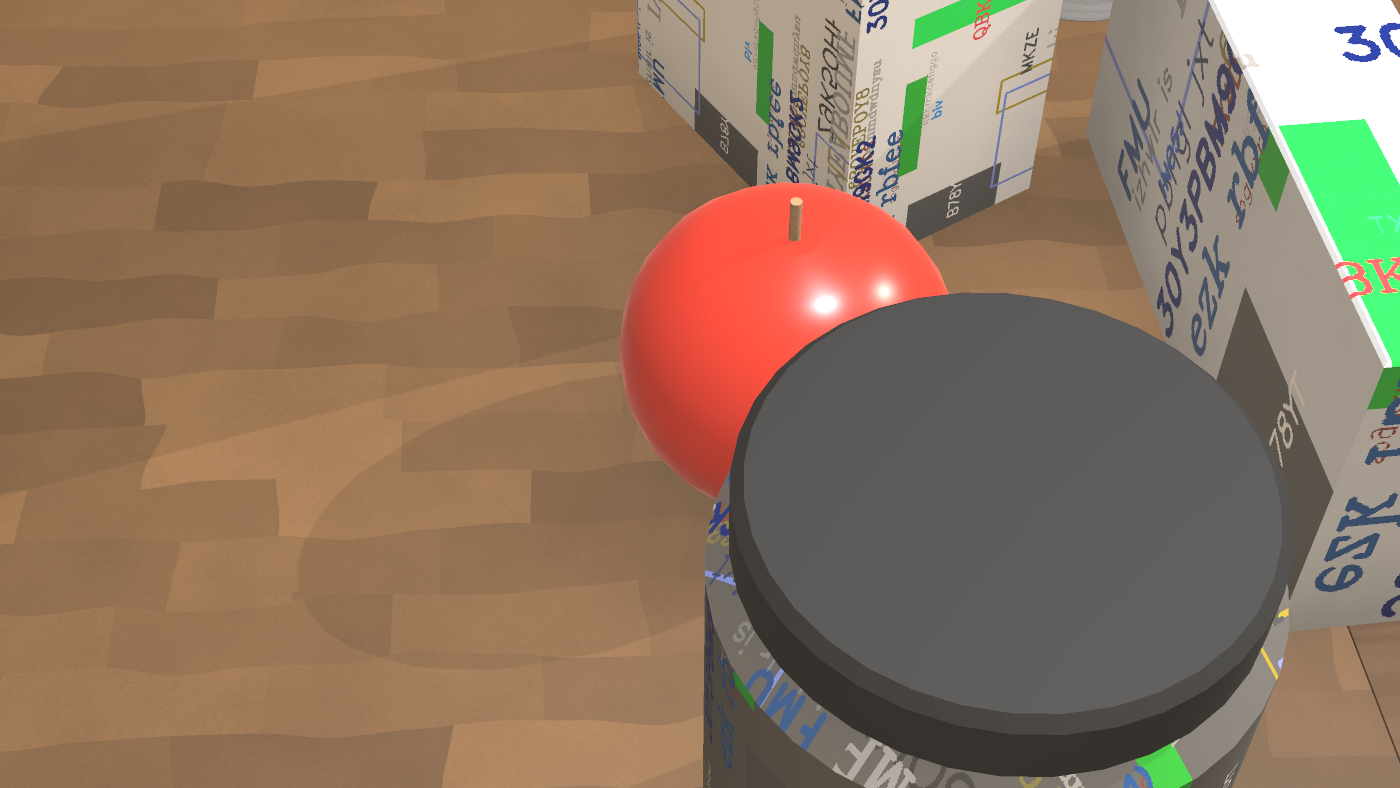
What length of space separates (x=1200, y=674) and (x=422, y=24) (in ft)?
1.183

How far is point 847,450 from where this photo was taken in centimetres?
28.5

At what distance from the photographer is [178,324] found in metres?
0.476

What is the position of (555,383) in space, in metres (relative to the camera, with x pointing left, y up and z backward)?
(0.035, 0.003, -0.464)

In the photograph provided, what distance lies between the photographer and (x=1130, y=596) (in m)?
0.268

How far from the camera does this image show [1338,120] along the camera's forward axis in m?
0.395

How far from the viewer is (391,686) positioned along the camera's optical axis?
1.335ft

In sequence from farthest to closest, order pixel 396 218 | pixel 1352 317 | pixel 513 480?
pixel 396 218 > pixel 513 480 > pixel 1352 317

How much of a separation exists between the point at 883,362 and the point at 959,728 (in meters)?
0.064

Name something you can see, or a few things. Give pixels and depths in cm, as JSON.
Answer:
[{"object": "jar", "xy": [992, 560], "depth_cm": 27.2}]

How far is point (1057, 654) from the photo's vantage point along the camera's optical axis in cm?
26.1

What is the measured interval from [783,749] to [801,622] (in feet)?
0.082

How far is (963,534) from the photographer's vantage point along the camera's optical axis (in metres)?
0.275

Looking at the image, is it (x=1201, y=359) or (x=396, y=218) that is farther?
(x=396, y=218)

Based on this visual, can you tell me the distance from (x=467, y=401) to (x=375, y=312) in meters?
0.039

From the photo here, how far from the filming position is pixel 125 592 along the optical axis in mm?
423

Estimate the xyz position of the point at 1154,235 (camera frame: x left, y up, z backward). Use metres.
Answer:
(-0.112, 0.039, -0.472)

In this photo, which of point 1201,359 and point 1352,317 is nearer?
point 1352,317
